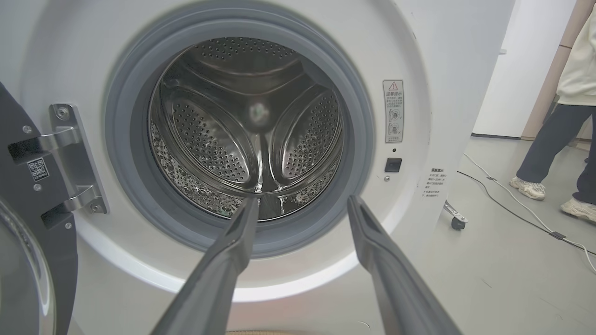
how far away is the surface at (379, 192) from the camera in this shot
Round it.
13 in
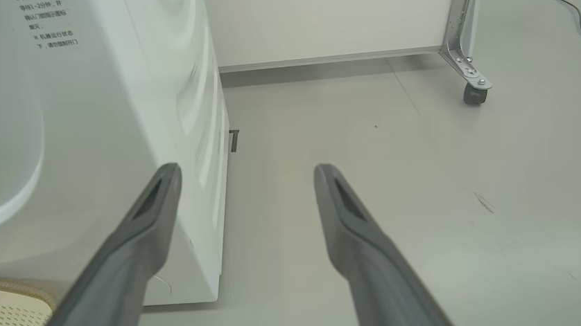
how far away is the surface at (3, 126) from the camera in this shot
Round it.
11 in
